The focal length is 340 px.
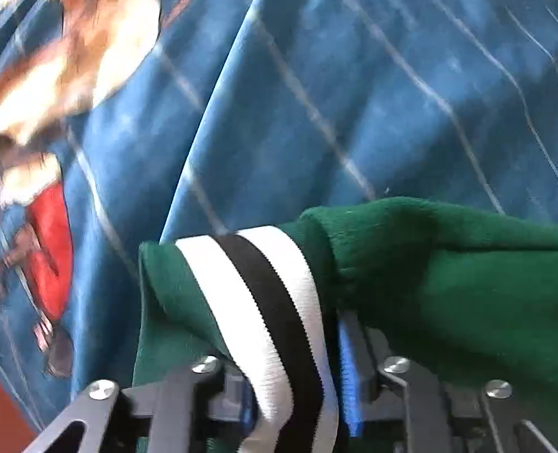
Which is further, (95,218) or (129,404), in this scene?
(95,218)

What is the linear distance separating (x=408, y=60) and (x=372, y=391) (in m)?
0.169

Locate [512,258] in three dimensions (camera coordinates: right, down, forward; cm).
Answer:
(9.5, 1.5, 11.5)

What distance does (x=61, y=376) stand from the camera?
0.463ft

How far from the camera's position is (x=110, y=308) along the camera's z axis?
144 millimetres

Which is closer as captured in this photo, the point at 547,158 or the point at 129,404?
the point at 129,404

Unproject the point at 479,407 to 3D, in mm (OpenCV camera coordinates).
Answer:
(48, 45, 64)

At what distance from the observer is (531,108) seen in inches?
6.55

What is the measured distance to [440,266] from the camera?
4.80 inches

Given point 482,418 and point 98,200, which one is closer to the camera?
point 482,418

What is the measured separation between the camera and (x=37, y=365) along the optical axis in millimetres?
141

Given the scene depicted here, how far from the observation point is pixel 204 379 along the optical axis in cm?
8.0

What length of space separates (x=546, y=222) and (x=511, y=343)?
0.303ft

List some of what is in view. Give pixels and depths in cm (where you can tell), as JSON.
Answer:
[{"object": "blue striped bedspread", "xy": [379, 55], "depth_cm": 16.6}, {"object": "black-and-white striped band", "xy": [274, 310]}]

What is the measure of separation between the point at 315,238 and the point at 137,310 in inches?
3.63

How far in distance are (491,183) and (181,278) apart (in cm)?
16.2

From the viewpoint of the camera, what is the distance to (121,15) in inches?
6.49

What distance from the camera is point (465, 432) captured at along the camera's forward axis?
6.3cm
